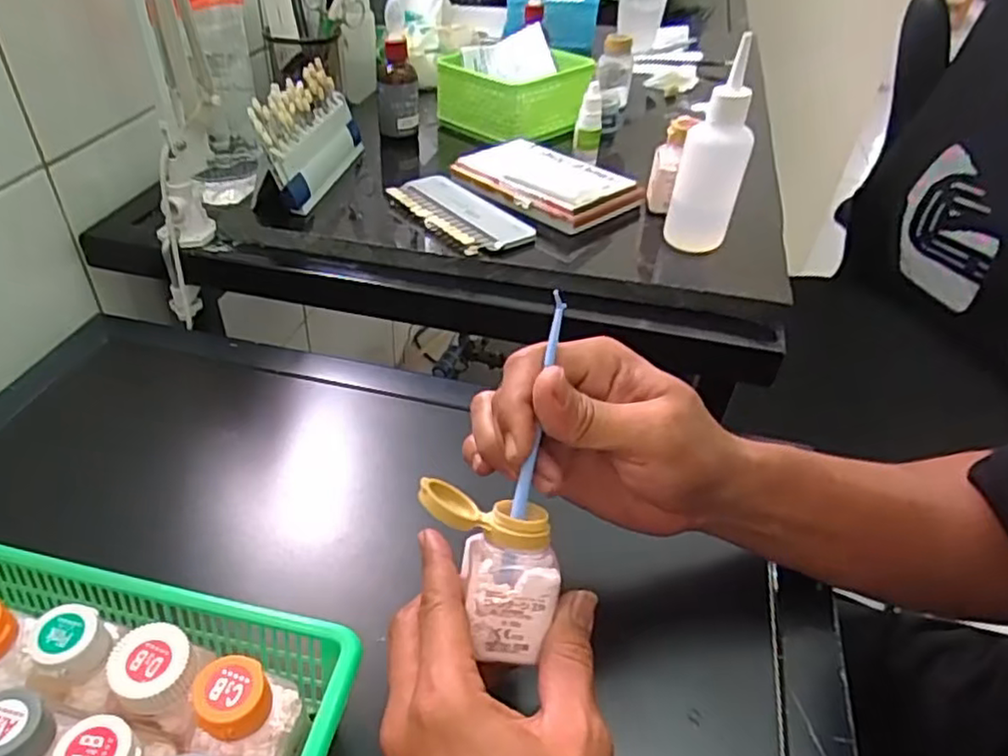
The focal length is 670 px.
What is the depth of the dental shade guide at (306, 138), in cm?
63.2
